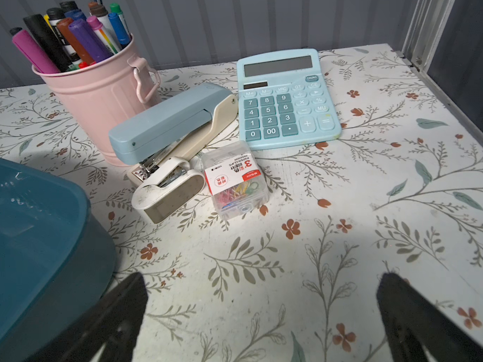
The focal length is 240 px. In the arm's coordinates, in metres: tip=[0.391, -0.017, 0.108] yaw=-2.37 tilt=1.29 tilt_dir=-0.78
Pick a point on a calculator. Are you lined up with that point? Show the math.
Calculator: pixel (287, 109)
Spot straight below the gripper: (278, 344)
Error right in the image ≈ 0.018 m
Error up in the image ≈ 0.215 m
Image right, in the arm's axes = (cos(yaw), sin(yaw)) = (cos(-2.37), sin(-2.37)) = (-0.717, -0.697)
Image up, in the arm's axes = (-sin(yaw), cos(yaw)) = (0.697, -0.717)
Move = error right × image right + error up × image up = 0.018 × (-0.717, -0.697) + 0.215 × (0.697, -0.717) = (0.137, -0.167) m
Target = tip + move = (0.391, -0.017) + (0.137, -0.167) = (0.528, -0.184) m
Length of the move = √(0.137² + (-0.167)²) = 0.216 m
Lined up (within 0.02 m)? 0.216 ≥ 0.02, so no
